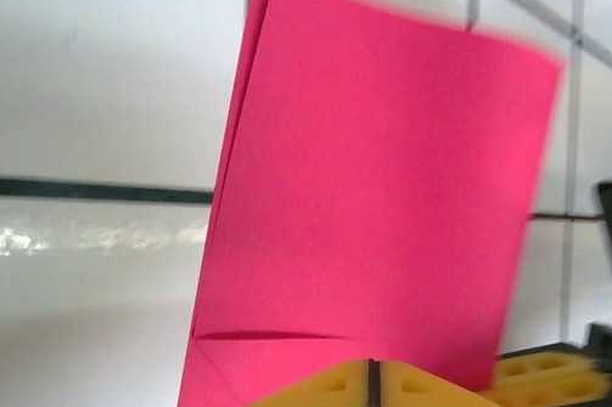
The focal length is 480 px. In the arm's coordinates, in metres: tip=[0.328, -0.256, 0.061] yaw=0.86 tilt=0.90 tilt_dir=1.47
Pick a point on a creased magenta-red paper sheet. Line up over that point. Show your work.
Creased magenta-red paper sheet: at (385, 137)
Where the gripper would land: (242, 339)
Gap right in the image ≈ 0.045 m
Gap up in the image ≈ 0.058 m
Image right, in the arm's axes = (cos(yaw), sin(yaw)) = (cos(0.86), sin(0.86)) = (0.652, 0.758)
Image up, in the arm's axes = (-sin(yaw), cos(yaw)) = (-0.758, 0.652)
Move = gap right × image right + gap up × image up = 0.045 × (0.652, 0.758) + 0.058 × (-0.758, 0.652) = (-0.015, 0.072) m
New position = tip + move = (0.328, -0.256) + (-0.015, 0.072) = (0.313, -0.184) m
Distance to move = √((-0.015)² + 0.072²) = 0.074 m
Already lined up (within 0.02 m)? 0.074 ≥ 0.02, so no
